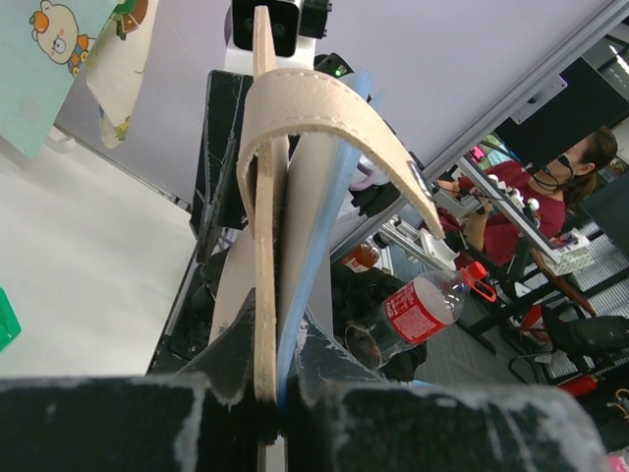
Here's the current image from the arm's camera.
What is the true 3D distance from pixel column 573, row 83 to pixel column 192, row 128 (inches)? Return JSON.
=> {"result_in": 30.7}
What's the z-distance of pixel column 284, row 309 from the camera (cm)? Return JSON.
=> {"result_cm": 8.6}
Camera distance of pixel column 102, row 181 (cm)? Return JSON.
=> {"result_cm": 75.9}
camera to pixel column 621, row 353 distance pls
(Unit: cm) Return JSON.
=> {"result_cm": 370.7}
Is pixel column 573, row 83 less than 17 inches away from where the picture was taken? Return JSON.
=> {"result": false}
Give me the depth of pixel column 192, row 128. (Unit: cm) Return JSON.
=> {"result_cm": 84.3}
